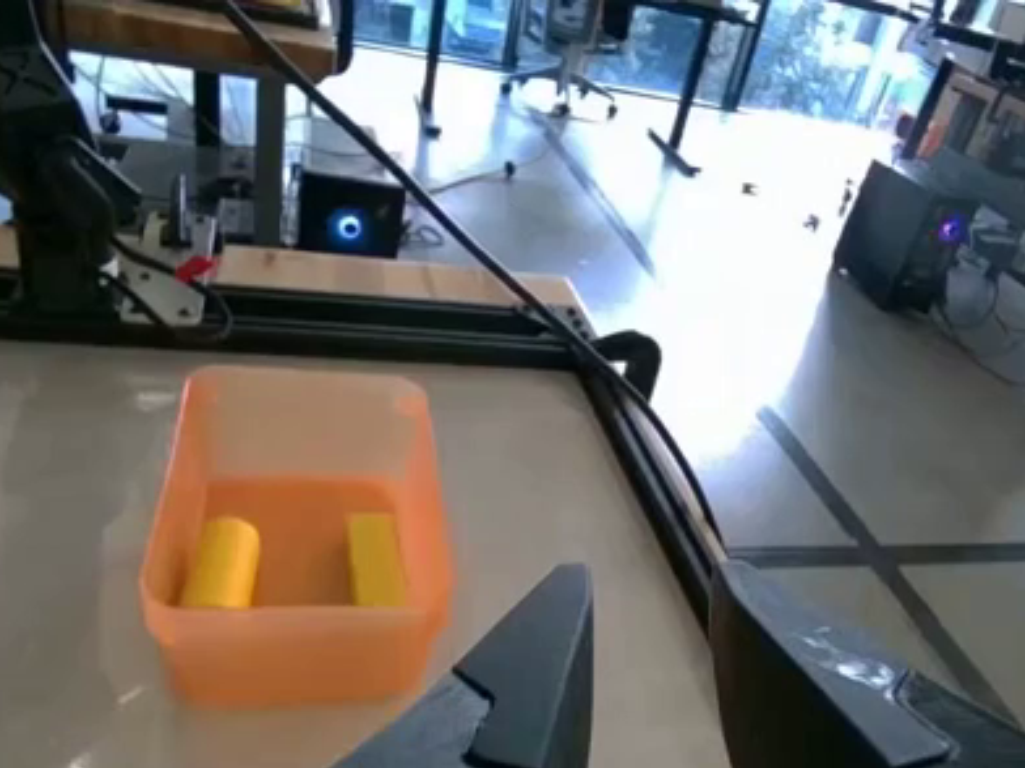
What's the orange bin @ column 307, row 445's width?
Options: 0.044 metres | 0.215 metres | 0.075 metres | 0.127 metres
0.127 metres
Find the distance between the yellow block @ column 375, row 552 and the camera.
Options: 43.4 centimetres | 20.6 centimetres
43.4 centimetres
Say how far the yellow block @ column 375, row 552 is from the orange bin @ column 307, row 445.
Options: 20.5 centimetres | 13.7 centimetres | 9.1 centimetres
9.1 centimetres
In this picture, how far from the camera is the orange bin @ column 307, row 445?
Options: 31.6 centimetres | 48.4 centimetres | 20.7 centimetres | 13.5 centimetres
48.4 centimetres
